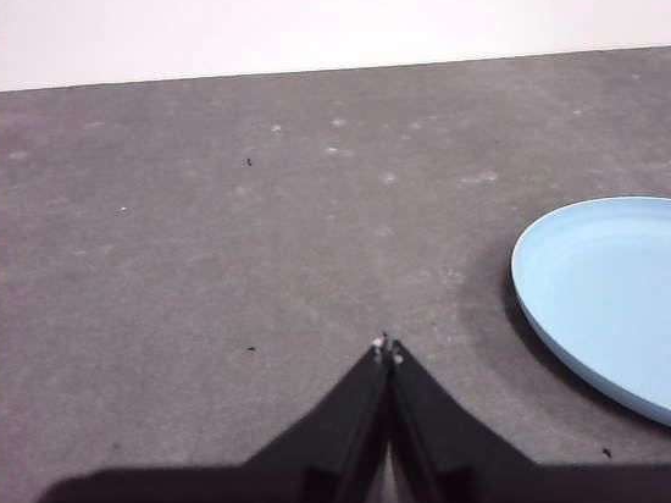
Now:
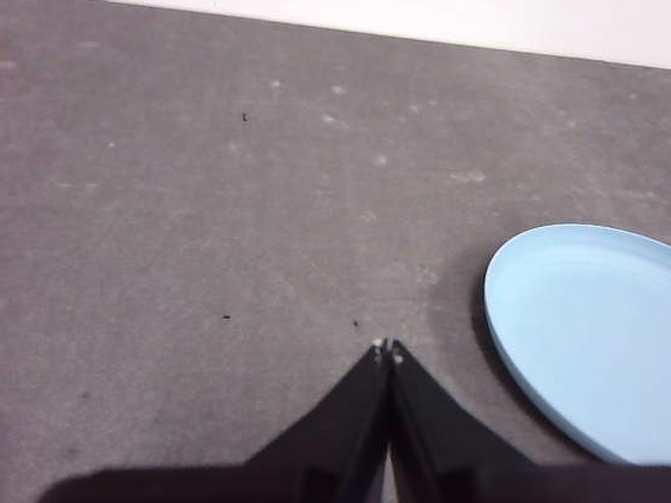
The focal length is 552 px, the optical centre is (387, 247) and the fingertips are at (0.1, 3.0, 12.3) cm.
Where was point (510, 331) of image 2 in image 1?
[546, 314]
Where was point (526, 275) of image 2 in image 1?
[555, 258]
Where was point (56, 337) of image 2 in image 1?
[83, 394]
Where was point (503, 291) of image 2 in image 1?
[533, 277]
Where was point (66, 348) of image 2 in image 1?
[93, 403]
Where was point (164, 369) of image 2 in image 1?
[193, 409]
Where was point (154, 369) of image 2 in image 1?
[183, 410]
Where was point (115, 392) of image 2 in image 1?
[145, 439]
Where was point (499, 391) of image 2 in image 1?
[548, 377]
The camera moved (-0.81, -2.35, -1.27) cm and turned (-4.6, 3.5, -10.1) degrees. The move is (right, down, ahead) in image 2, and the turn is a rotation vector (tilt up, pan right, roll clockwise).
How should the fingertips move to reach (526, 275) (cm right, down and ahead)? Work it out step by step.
In image 1: (555, 258)
Lens distortion: small
With the camera's turn undone = (555, 258) rotated by (4.6, -3.5, 10.1) degrees = (518, 240)
Parallax in y = 240 - 275 = -35 px
Pixels from centre = 240 - 247 = -7 px
Depth = (focal length * move down - pixels from centre * move ahead) / parallax = (552 * (-2.35) - (-7) * (-1.27)) / (-35) = (-1297.2 - 8.89) / (-35) = -1306.09 / (-35) = 37.3 cm
Right of the camera = (x - centre x) * depth / focal length = (526 - 387) * 37.3 / 552 = 9.4 cm
Down from the camera = (y - centre y) * depth / focal length = (275 - 247) * 37.3 / 552 = 1.9 cm
From the fingertips = (right, down, depth) - fingertips = (9.4, 1.9, 37.3) - (0.1, 3.0, 12.3) = (9.3, -1.1, 25.0) cm
Is that point where the fingertips would close? no
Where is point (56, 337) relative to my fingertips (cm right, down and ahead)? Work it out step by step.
In image 1: (83, 394)
Lens distortion: small
With the camera's turn undone = (83, 394) rotated by (4.6, -3.5, 10.1) degrees = (24, 293)
Parallax in y = 293 - 337 = -44 px
Pixels from centre = 293 - 247 = 46 px
Depth = (focal length * move down - pixels from centre * move ahead) / parallax = (552 * (-2.35) - 46 * (-1.27)) / (-44) = (-1297.2 - (-58.42)) / (-44) = -1238.78 / (-44) = 28.2 cm
Right of the camera = (x - centre x) * depth / focal length = (56 - 387) * 28.2 / 552 = -16.9 cm
Down from the camera = (y - centre y) * depth / focal length = (337 - 247) * 28.2 / 552 = 4.6 cm
From the fingertips = (right, down, depth) - fingertips = (-16.9, 4.6, 28.2) - (0.1, 3.0, 12.3) = (-17.0, 1.6, 15.9) cm
Is that point where the fingertips would close? no
